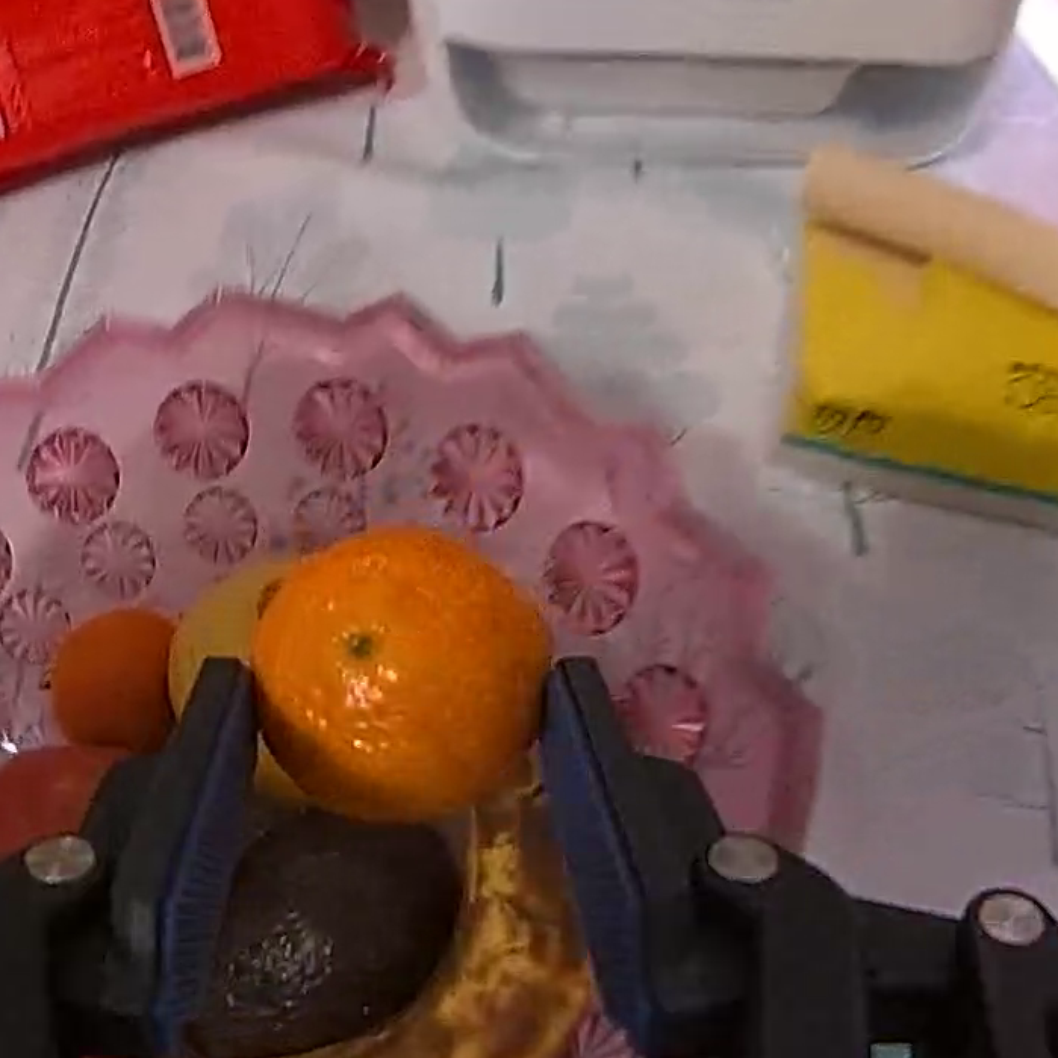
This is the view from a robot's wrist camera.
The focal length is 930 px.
Determine the physical width of the mandarin at 401,668. -> about 0.038 m
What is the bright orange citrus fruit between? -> The two gripper jaws
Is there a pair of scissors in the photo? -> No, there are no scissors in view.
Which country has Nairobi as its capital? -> Kenya
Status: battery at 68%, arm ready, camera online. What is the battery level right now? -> The battery is at 68%.
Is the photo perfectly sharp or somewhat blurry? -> Somewhat blurry
Say which is nearer to the lens: the red package at 77,3 or the mandarin at 401,668. -> the mandarin
